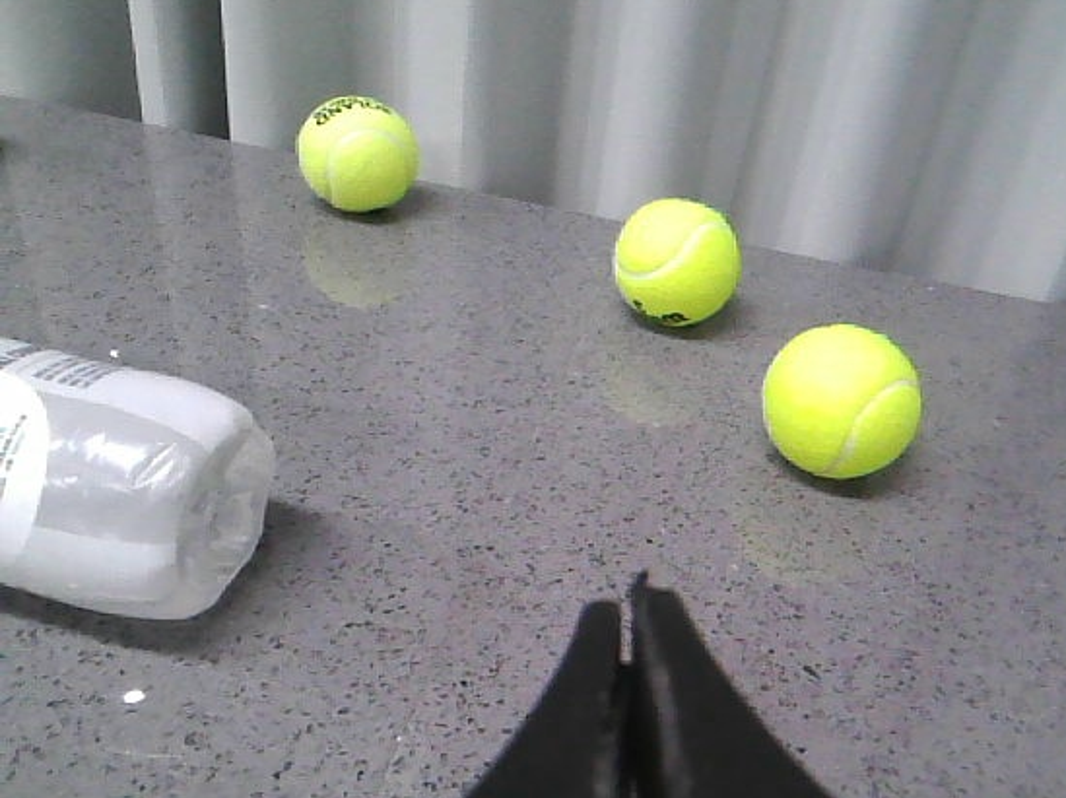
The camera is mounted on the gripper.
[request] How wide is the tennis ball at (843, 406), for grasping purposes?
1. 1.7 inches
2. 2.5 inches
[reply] 2.
